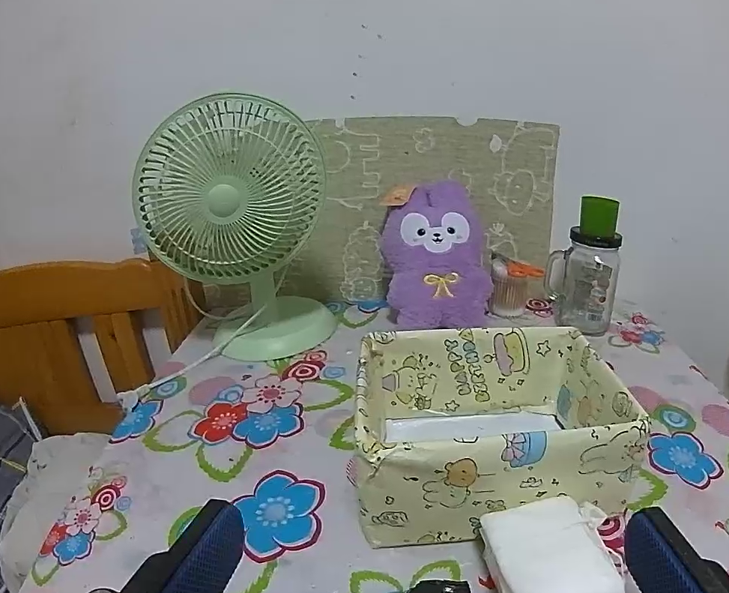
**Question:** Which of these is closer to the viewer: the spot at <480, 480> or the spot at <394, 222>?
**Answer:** The spot at <480, 480>.

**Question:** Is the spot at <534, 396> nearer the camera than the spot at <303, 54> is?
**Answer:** Yep.

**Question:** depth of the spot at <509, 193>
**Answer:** About 66.1 cm.

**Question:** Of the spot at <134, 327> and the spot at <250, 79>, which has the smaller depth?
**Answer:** The spot at <250, 79>.

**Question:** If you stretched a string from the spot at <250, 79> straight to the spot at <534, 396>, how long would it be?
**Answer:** About 57.9 cm.

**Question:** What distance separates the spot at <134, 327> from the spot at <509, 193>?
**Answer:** About 65.9 cm.

